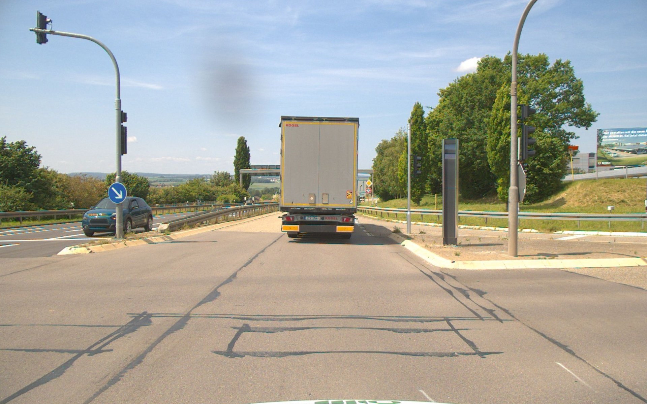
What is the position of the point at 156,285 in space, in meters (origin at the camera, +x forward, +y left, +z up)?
(9.18, 2.90, -1.40)

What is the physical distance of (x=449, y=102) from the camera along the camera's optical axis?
167 ft

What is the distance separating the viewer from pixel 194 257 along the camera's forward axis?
13.4m

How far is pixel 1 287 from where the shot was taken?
907 centimetres

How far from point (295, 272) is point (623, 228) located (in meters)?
18.7

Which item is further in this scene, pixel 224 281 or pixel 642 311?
pixel 224 281

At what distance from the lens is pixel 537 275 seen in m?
11.2

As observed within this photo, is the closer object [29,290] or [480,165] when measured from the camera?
[29,290]

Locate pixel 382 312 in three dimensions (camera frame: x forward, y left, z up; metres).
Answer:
(7.34, -0.72, -1.47)

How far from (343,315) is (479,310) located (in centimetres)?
194

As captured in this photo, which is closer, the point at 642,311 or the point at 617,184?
the point at 642,311

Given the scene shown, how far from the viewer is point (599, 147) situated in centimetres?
4597

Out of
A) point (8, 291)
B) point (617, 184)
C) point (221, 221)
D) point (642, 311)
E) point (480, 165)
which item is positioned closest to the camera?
point (642, 311)

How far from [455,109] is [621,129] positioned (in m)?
13.8

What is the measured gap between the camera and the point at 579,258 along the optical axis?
12.8m

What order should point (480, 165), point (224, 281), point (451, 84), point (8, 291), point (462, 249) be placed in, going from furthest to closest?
1. point (451, 84)
2. point (480, 165)
3. point (462, 249)
4. point (224, 281)
5. point (8, 291)

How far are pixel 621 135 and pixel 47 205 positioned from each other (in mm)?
45010

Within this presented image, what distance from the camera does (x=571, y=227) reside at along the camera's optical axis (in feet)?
82.8

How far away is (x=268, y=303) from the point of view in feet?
26.0

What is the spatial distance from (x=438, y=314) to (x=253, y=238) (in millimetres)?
12773

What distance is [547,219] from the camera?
29.7 m

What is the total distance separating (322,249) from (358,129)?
3.92 metres

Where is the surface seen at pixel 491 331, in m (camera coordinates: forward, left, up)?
(6.41, -1.91, -1.49)
